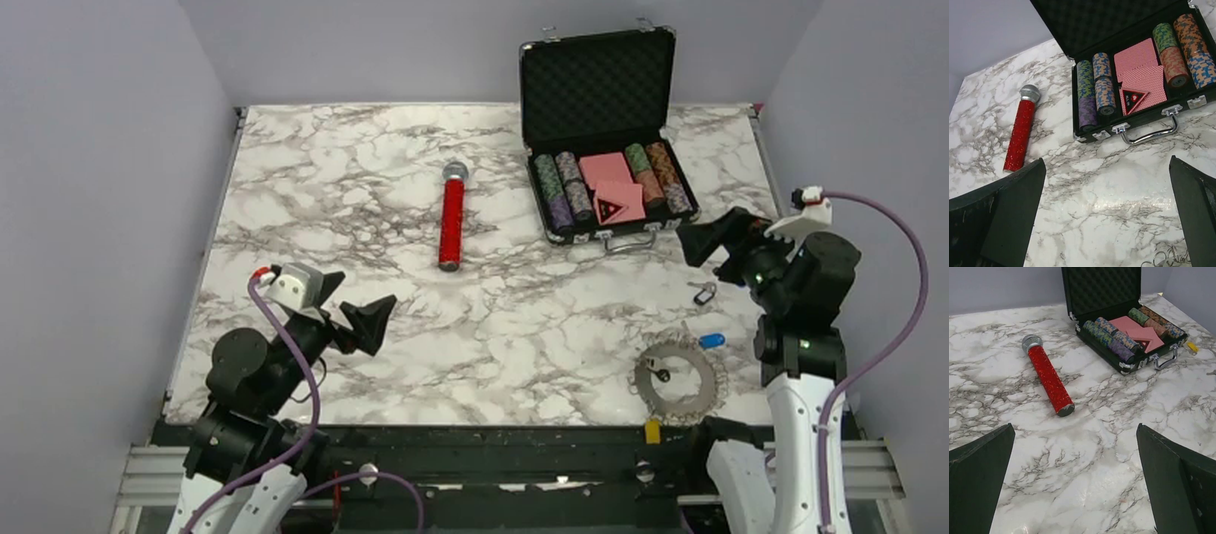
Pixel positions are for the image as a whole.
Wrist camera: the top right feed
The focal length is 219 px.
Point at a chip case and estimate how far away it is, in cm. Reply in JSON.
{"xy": [1103, 22], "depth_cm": 47.7}
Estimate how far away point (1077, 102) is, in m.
0.48
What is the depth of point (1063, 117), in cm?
52.5
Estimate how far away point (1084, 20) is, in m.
0.48
